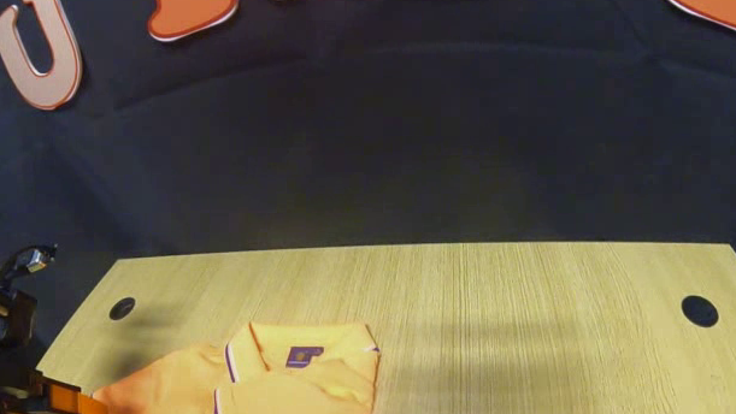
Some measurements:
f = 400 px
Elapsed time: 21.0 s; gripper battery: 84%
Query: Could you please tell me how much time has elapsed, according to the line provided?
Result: 21.0 s
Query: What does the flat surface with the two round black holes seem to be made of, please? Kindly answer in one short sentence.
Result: It seems to be made of light wood or a wood-look laminate.
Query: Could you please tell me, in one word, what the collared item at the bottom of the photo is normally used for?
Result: Wearing
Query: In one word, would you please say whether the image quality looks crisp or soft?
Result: Soft
Query: depth check: pixel (266, 305) vs the table @ (616, 376), which is farther
Result: pixel (266, 305)
Query: Need depth of pixel (269, 140) from the camera.
Result: 46.9 cm
Query: Ranking pixel (369, 194) and pixel (639, 149) by distance from the camera, which comes out farther?
Result: pixel (369, 194)
Query: Depth reading at pixel (286, 42)?
Result: 37.3 cm
